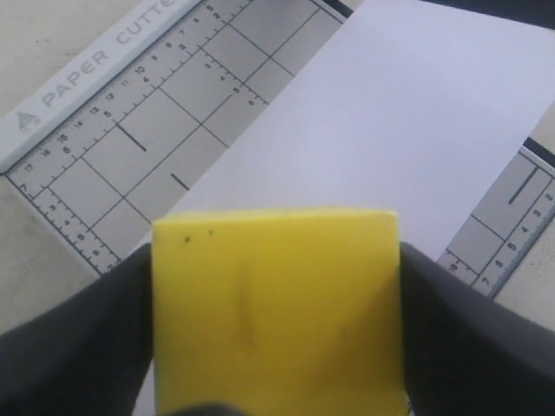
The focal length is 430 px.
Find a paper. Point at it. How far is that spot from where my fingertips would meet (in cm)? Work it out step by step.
Where the fingertips would meet: at (281, 302), depth ≈ 12.0 cm
Paper: at (414, 106), depth ≈ 21.5 cm
Forward = object depth - fingertip depth = 21.5 - 12.0 = 9.5 cm
Right of the fingertips ≈ 6.8 cm
Down from the fingertips ≈ -7.3 cm
Straight-line distance = √(forward² + right² + down²) = √(9.5² + 6.8² + (-7.3)²) = 13.8 cm
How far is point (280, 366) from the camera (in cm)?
10.3
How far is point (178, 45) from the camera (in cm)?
22.6
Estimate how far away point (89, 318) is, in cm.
8.1
